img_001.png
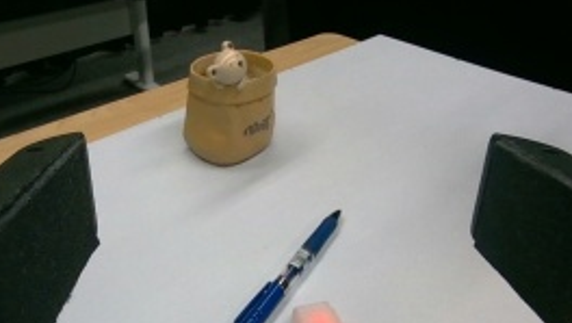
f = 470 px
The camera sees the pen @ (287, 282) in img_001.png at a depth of 30.2 cm.
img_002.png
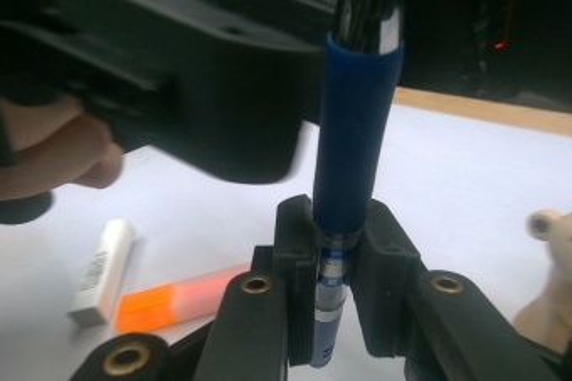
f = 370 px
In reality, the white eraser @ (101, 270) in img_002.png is 2.3 cm wide.
